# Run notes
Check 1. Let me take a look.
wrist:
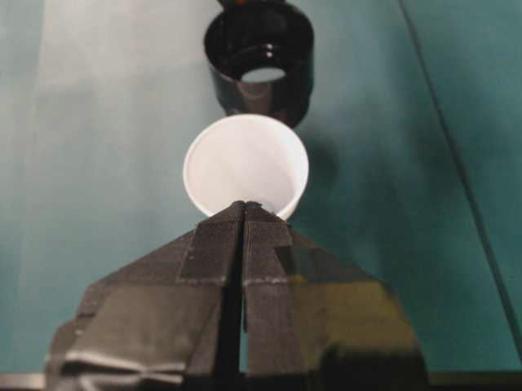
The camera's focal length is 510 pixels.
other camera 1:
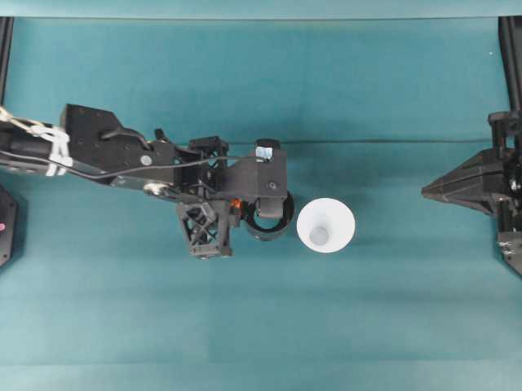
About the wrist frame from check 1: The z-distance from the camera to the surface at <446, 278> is 0.347 metres.
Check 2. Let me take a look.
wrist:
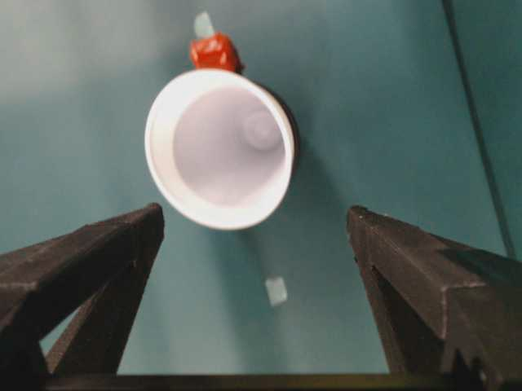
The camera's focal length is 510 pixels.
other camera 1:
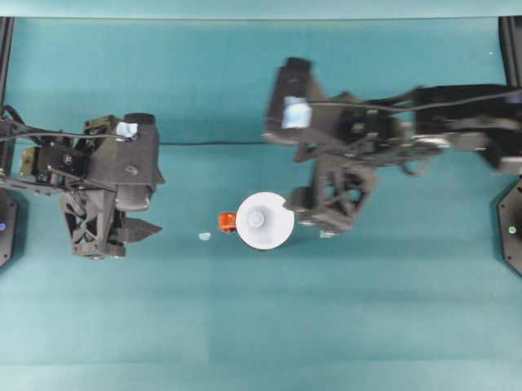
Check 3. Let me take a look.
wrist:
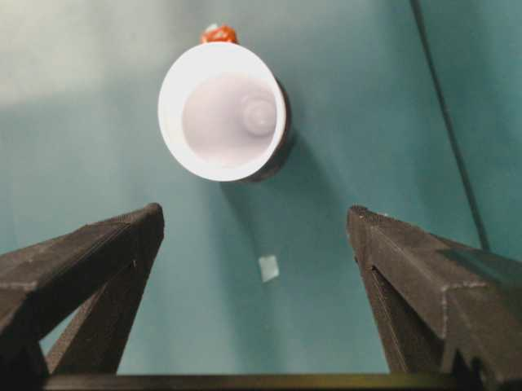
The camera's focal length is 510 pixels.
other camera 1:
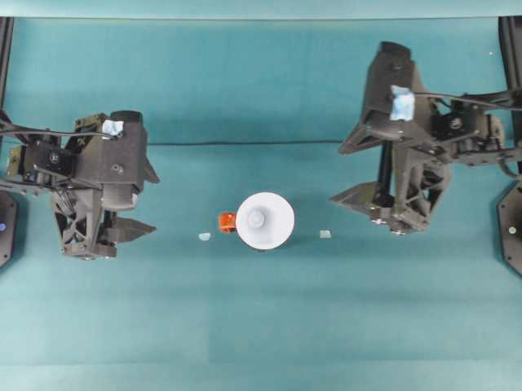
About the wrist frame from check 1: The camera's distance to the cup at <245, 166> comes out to 0.369 metres.
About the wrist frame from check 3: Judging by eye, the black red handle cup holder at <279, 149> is 0.322 metres from the camera.
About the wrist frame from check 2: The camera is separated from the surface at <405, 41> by 0.325 metres.
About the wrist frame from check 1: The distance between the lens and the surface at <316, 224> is 0.372 metres.
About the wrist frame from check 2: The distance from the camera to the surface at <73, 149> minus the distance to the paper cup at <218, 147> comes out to 0.048 metres.
